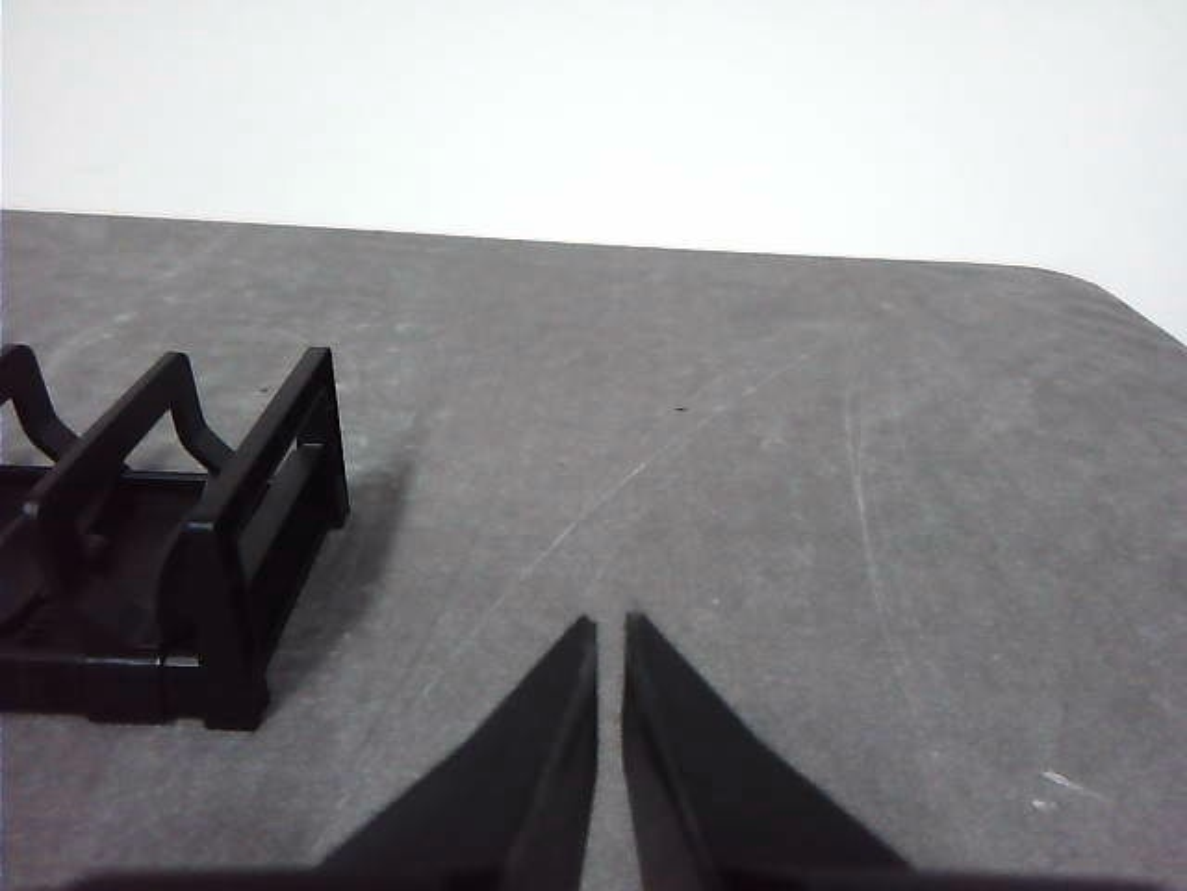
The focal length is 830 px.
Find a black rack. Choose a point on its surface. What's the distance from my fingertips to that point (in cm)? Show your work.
Where the fingertips would meet: pixel (614, 643), depth ≈ 12.3 cm
Black rack: pixel (171, 617), depth ≈ 26.9 cm
Forward = object depth - fingertip depth = 26.9 - 12.3 = 14.6 cm
Right of the fingertips ≈ -14.1 cm
Down from the fingertips ≈ 2.6 cm
Straight-line distance = √(forward² + right² + down²) = √(14.6² + (-14.1)² + 2.6²) = 20.5 cm
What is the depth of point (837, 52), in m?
0.639
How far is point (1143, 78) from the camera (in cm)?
65.0
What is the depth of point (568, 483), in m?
0.393
